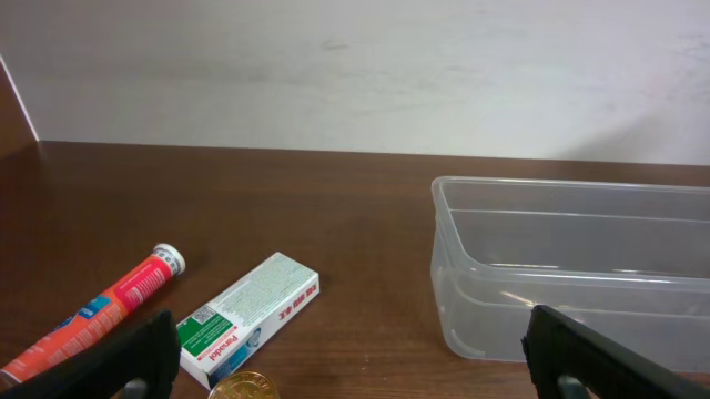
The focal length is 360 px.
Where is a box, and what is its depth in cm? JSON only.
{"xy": [227, 328], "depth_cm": 26.7}
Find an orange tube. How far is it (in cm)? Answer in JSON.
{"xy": [97, 317], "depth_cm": 27.6}
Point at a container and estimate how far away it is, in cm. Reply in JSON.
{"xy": [590, 248], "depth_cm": 36.5}
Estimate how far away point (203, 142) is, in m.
0.635
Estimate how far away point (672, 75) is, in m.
0.563
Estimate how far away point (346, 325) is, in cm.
30.8
